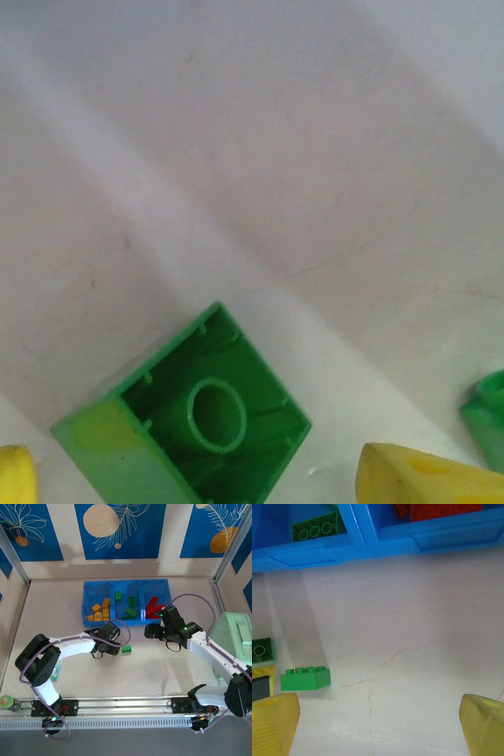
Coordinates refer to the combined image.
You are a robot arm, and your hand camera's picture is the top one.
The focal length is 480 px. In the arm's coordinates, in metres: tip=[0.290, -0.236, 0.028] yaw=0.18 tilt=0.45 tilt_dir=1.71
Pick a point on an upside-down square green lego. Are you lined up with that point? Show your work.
Upside-down square green lego: pixel (188, 426)
Where the gripper would land: (195, 469)
Offset right in the image ≈ -0.001 m
Offset up in the image ≈ 0.012 m
Image right, in the arm's axes = (cos(yaw), sin(yaw)) = (cos(0.18), sin(0.18)) = (0.984, 0.179)
Image up, in the arm's axes = (-sin(yaw), cos(yaw)) = (-0.179, 0.984)
Move = offset right × image right + offset up × image up = -0.001 × (0.984, 0.179) + 0.012 × (-0.179, 0.984) = (-0.003, 0.012) m
New position = tip + move = (0.290, -0.236) + (-0.003, 0.012) = (0.287, -0.224) m
Length of the move = √((-0.003)² + 0.012²) = 0.012 m
Lined up (within 0.02 m)? 0.012 < 0.02, so yes
